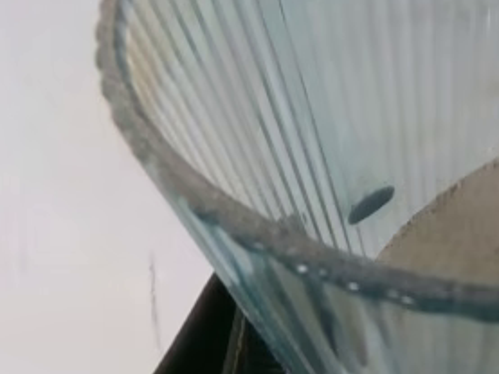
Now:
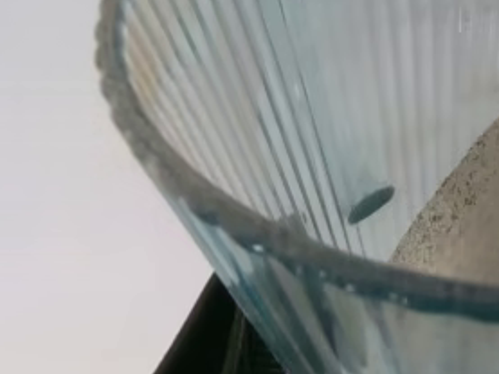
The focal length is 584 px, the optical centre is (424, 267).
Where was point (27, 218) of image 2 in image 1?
out of view
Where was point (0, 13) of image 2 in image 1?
out of view
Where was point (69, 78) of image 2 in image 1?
out of view
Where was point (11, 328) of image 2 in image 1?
out of view
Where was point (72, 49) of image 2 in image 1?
out of view
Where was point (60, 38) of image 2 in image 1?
out of view
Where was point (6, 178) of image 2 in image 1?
out of view
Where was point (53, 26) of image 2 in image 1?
out of view
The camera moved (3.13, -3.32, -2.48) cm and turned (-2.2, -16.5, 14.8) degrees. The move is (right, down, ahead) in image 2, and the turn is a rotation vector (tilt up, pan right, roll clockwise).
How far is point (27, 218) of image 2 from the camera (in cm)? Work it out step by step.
Same point in image 1: out of view, so can't triangulate
Depth by eye ≈ 36.3 cm
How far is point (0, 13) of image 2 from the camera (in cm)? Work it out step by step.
Same point in image 1: out of view, so can't triangulate
Depth by eye ≈ 30.2 cm
